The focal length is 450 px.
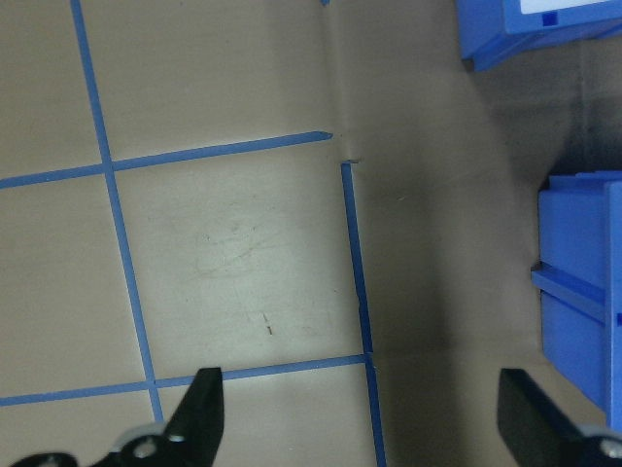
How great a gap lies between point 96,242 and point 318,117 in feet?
0.872

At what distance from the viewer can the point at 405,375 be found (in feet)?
1.587

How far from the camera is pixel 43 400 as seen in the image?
502 millimetres

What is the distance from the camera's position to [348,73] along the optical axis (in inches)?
17.34

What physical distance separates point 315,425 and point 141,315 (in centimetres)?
22.4

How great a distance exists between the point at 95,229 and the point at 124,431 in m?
0.229

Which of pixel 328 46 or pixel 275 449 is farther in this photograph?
pixel 275 449

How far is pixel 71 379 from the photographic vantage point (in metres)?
0.497

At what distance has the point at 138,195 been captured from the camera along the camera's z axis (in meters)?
0.464

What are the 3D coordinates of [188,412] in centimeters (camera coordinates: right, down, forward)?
(-3.3, 4.6, 11.6)

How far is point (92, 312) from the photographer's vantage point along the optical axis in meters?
0.485

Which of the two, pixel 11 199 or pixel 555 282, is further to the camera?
pixel 11 199

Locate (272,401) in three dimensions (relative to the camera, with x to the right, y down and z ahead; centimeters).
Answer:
(-4.7, 18.3, 49.3)

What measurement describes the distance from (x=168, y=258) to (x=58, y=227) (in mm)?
120

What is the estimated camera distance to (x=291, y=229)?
46.5 cm

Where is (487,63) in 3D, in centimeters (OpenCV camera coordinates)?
(15.7, -15.5, 41.0)

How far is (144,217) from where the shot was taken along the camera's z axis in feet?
1.535

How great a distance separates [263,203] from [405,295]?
17.6cm

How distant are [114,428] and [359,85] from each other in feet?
1.499

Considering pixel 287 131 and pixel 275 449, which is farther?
pixel 275 449

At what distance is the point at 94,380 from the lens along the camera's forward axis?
496mm
